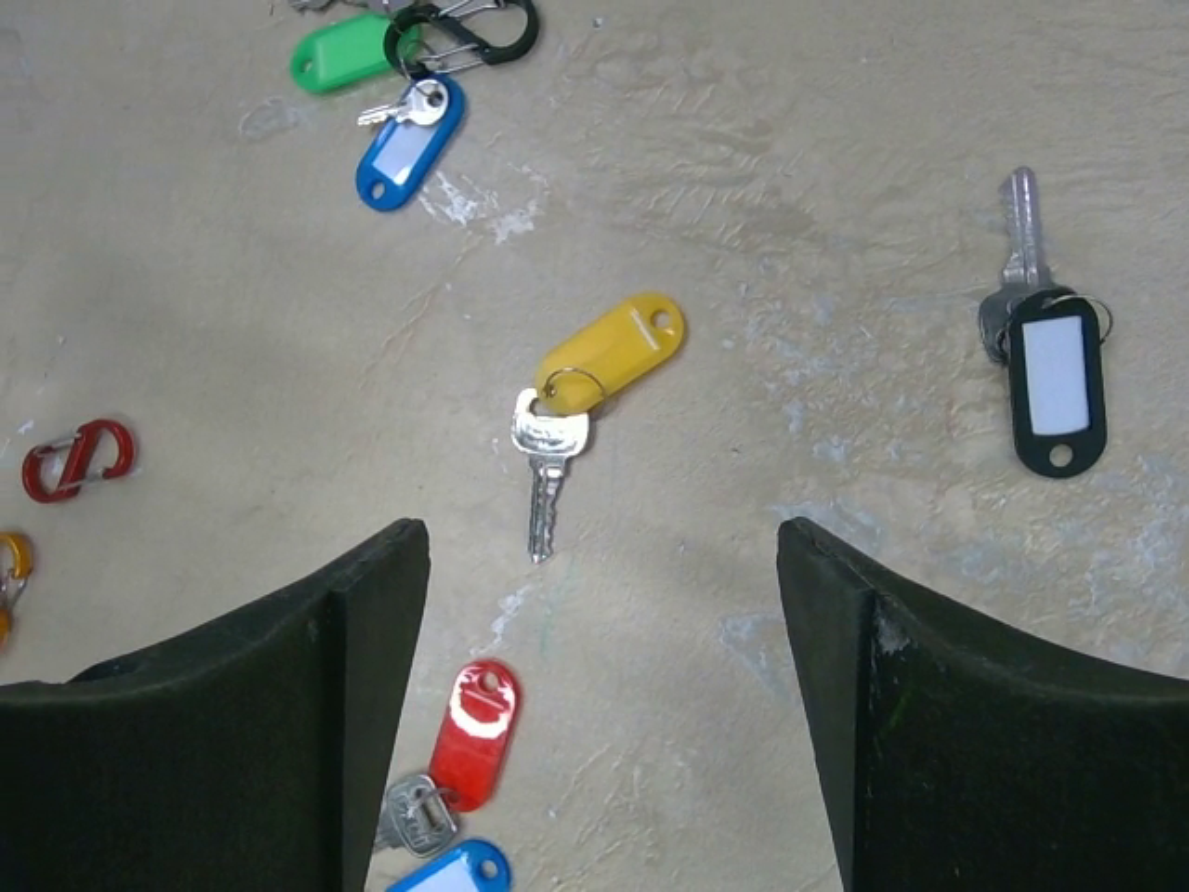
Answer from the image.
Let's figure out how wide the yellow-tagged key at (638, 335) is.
0.8 in
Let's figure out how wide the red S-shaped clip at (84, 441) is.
0.7 in
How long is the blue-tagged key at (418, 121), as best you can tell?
1.8 in
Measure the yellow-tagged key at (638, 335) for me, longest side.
1.9 in
